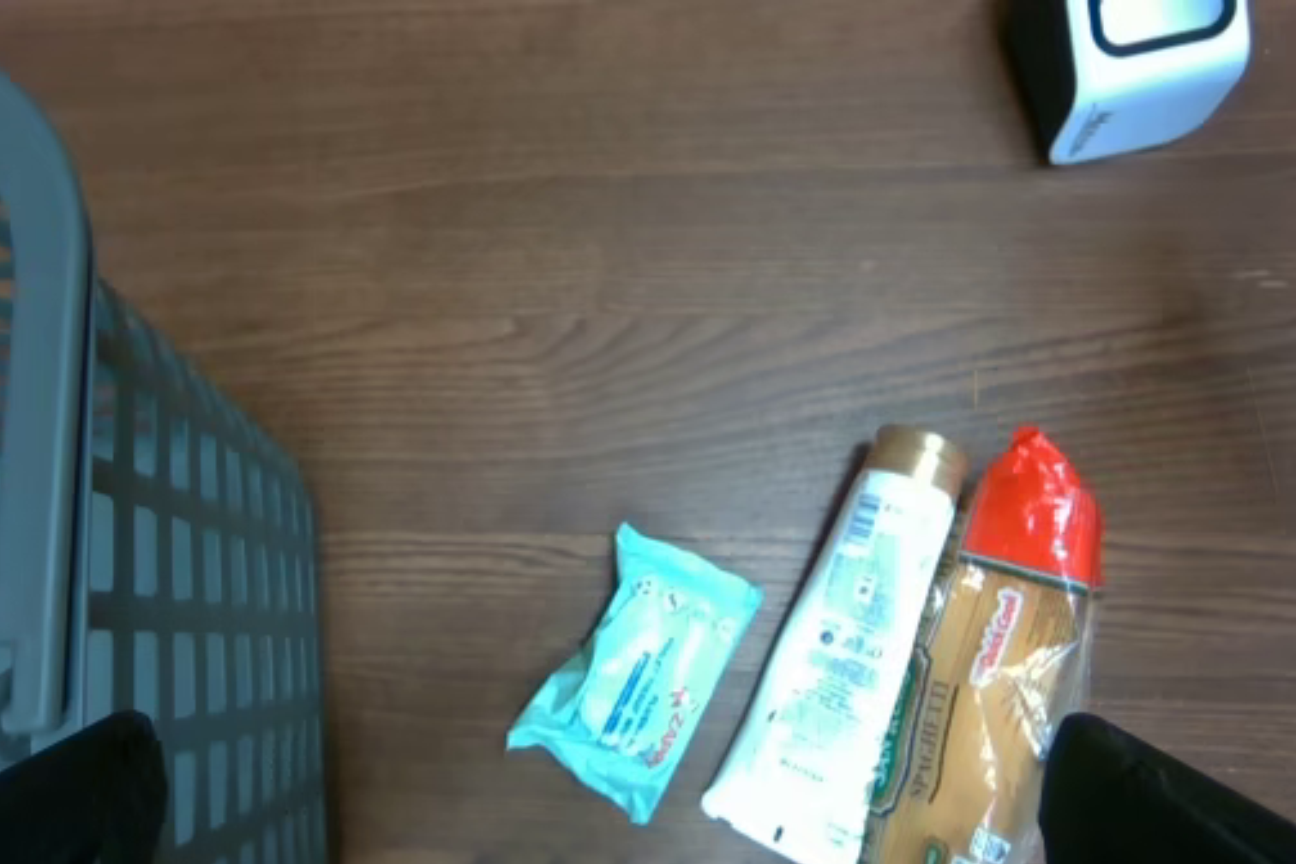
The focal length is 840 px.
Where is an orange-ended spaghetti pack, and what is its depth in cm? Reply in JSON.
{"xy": [1001, 654], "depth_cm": 37.7}
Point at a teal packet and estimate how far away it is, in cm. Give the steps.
Location: (613, 716)
Edge pixels: (578, 779), (692, 554)
Size in the image = √((692 − 578)² + (779 − 554)²) = 252 px
Physical size ≈ 12.4 cm
Distance = focal length × physical size ÷ size in the image = 840 × 12.4 ÷ 252 = 41.3 cm
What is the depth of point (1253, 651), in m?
0.41
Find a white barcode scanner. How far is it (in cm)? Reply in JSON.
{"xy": [1132, 65], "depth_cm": 41.6}
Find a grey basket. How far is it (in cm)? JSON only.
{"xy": [39, 574], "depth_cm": 16.9}
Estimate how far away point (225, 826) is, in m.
0.28
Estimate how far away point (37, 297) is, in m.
0.18
